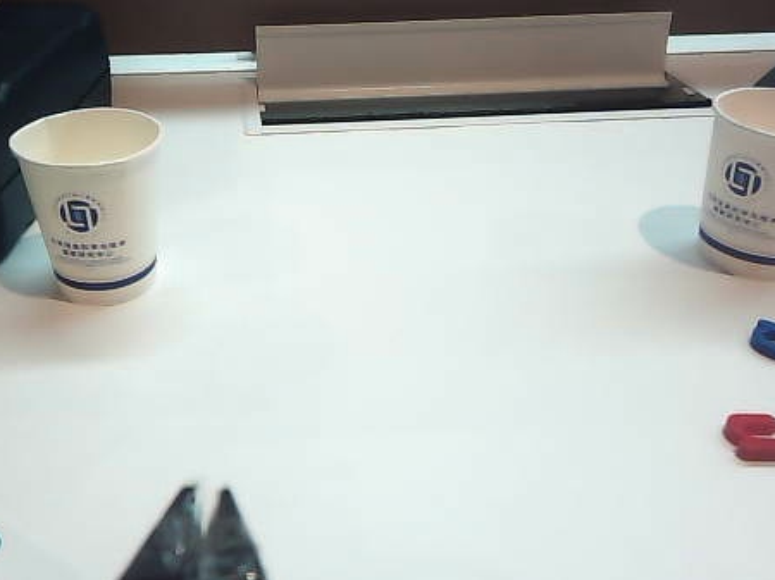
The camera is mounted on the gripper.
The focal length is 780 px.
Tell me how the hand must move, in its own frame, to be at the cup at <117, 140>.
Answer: left: 8.1 cm, then down: 9.2 cm, then forward: 31.7 cm
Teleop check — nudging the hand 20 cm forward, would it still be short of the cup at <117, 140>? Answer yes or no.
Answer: yes
